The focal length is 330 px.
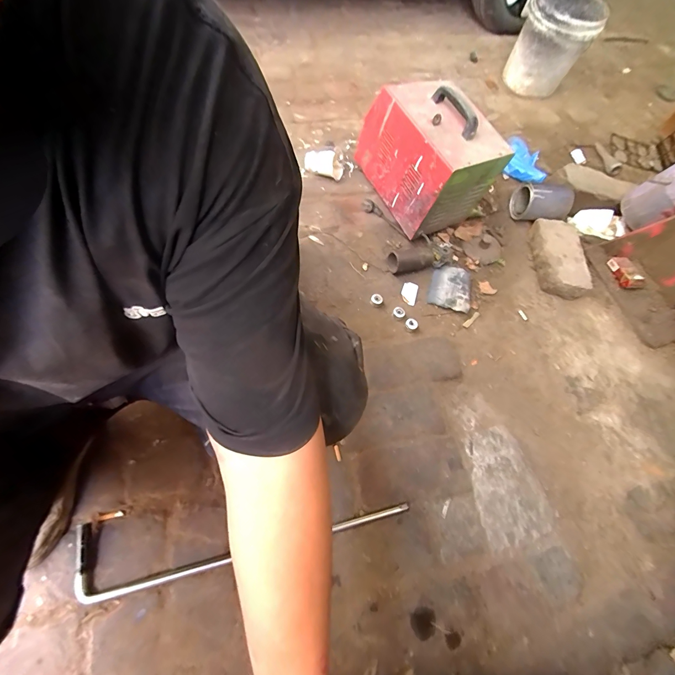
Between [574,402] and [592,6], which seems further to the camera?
[592,6]

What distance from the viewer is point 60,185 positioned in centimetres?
16.0

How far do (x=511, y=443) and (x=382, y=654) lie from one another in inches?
18.32

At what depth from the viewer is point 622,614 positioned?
61.5cm

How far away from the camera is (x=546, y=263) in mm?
918

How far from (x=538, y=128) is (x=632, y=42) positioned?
625 mm

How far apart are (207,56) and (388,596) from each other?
2.506 ft

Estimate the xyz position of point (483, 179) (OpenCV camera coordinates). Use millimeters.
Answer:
(366, -398, 835)

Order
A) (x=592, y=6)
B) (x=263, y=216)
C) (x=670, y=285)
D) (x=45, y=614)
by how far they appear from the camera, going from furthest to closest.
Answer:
(x=592, y=6) > (x=670, y=285) > (x=45, y=614) > (x=263, y=216)

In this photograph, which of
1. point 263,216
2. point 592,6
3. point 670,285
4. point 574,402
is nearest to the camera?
point 263,216

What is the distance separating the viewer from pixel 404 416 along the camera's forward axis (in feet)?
2.442

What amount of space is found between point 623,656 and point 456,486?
382 millimetres

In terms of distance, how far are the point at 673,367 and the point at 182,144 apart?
1.160 metres

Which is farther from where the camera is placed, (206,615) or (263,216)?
(206,615)

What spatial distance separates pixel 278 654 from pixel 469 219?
3.551ft

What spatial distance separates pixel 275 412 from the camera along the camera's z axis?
0.252m

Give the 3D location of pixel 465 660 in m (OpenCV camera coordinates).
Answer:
(0.218, 0.552, 0.566)

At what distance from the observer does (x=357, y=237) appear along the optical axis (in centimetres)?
95.7

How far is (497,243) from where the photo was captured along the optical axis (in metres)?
1.004

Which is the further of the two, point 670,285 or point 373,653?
point 670,285

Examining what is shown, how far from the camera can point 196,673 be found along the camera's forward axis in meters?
0.544

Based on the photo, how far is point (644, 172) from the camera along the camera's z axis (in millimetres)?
1181

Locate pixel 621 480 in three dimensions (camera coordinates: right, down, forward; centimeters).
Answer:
(64.9, 32.6, 75.8)
